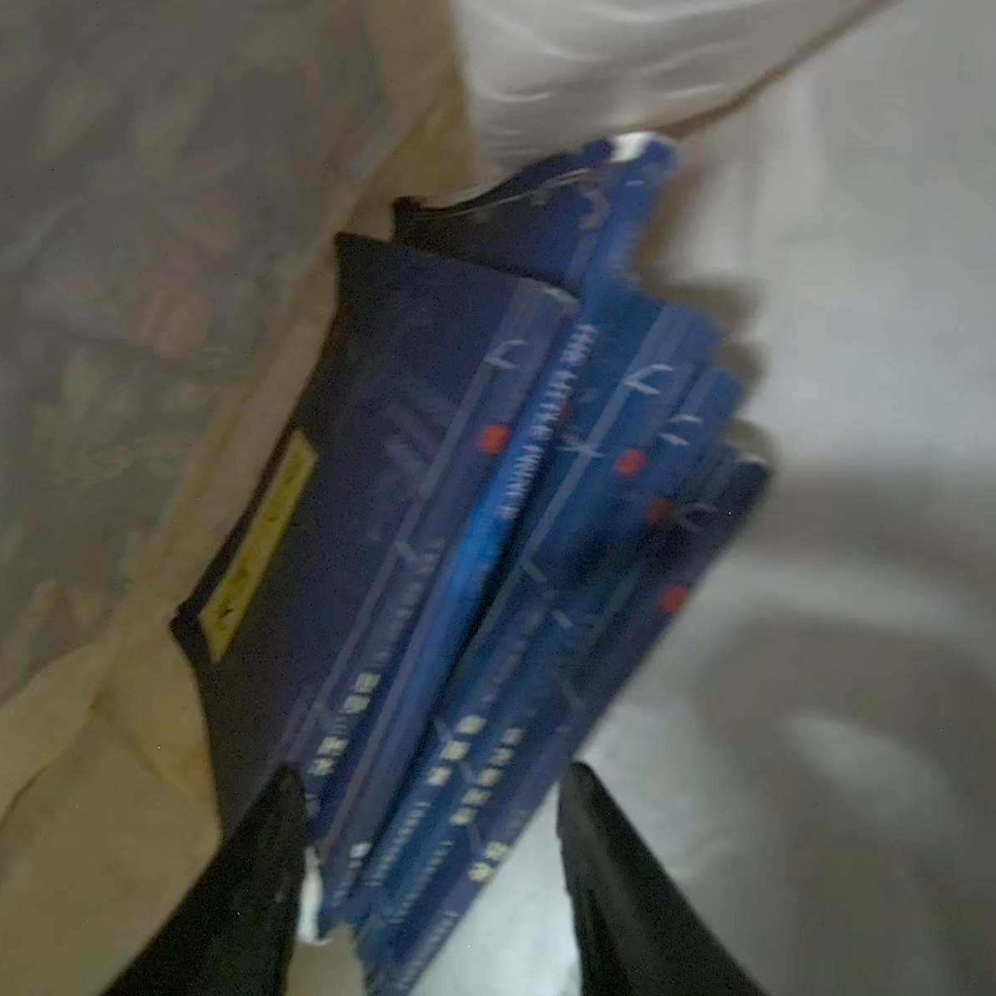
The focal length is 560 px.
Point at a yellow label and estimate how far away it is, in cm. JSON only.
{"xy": [223, 610], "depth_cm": 21.8}
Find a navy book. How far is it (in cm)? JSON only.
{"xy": [295, 620], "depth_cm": 17.5}
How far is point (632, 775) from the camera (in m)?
0.141
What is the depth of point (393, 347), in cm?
17.5
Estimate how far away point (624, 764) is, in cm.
14.3
